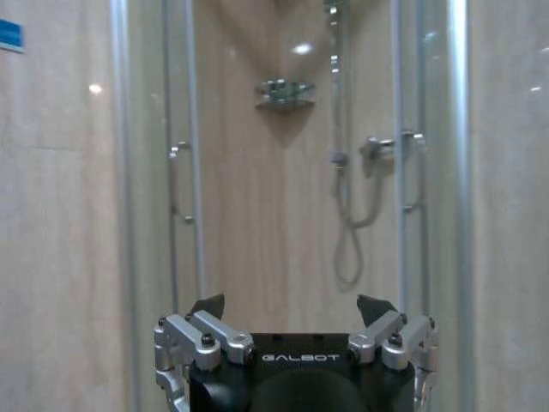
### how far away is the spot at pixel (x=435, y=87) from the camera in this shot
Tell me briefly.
The camera sees the spot at pixel (x=435, y=87) at a depth of 40.3 in.

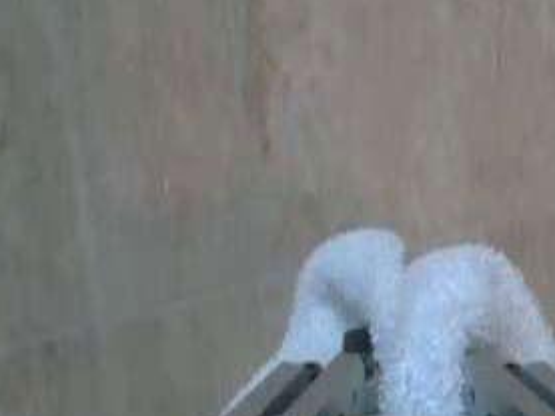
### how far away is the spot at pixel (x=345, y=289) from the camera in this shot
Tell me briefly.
The camera sees the spot at pixel (x=345, y=289) at a depth of 8.3 in.

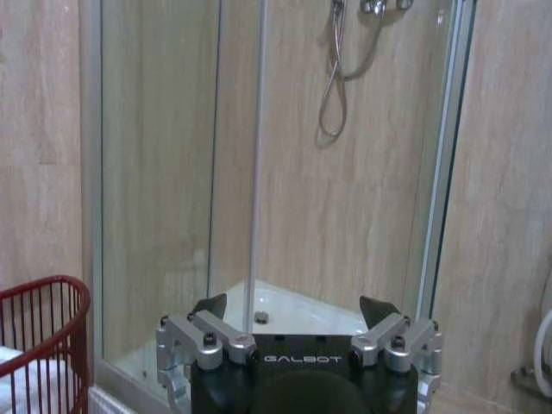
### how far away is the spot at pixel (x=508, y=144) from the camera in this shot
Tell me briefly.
The camera sees the spot at pixel (x=508, y=144) at a depth of 40.5 in.

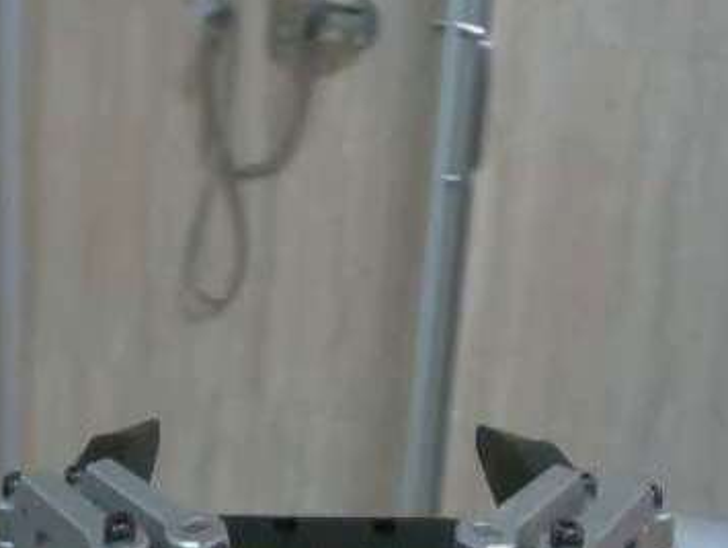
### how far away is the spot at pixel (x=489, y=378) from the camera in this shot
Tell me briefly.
The camera sees the spot at pixel (x=489, y=378) at a depth of 51.8 in.

